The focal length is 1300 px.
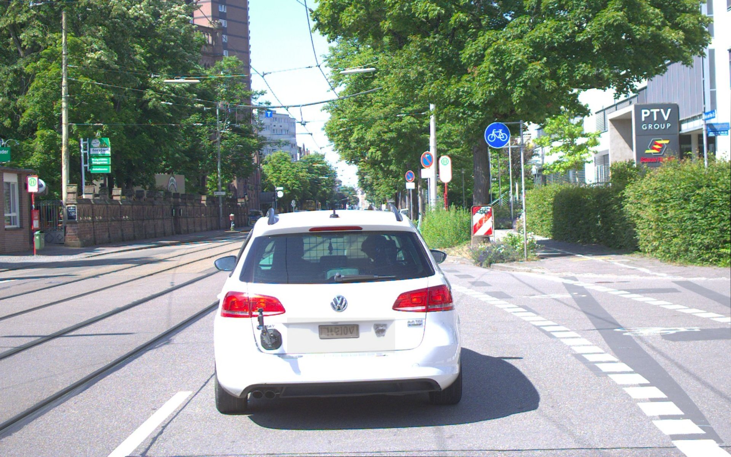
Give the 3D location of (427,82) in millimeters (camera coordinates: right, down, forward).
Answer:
(1661, -3648, 33808)

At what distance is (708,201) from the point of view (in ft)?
82.8

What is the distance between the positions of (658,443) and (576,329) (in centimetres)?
668

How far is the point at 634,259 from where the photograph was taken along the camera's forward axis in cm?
2957

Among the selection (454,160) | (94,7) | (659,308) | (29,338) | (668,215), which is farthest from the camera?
(94,7)

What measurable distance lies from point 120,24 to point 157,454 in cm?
6556

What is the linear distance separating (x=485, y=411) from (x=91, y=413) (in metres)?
3.01

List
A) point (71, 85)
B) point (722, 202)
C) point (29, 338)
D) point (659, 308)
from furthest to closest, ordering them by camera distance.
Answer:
point (71, 85) > point (722, 202) > point (659, 308) > point (29, 338)

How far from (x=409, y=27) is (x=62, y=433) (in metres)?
27.9

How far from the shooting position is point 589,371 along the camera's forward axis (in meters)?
11.4

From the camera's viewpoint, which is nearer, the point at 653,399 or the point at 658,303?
the point at 653,399

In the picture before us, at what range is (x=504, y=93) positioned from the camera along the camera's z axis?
99.6ft

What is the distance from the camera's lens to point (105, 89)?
6442cm

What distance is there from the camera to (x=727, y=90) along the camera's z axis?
5399cm

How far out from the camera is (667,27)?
32675 mm

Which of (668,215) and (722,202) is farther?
(668,215)

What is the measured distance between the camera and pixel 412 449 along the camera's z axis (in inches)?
319

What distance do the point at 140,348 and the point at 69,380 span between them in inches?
111

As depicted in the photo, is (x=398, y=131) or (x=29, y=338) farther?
(x=398, y=131)

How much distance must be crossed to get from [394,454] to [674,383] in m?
3.38

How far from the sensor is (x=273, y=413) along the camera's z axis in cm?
818

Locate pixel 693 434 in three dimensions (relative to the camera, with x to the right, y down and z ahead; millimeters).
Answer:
(2112, 1337, 8341)

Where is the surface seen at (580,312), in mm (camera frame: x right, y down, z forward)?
(2863, 1156, 17170)
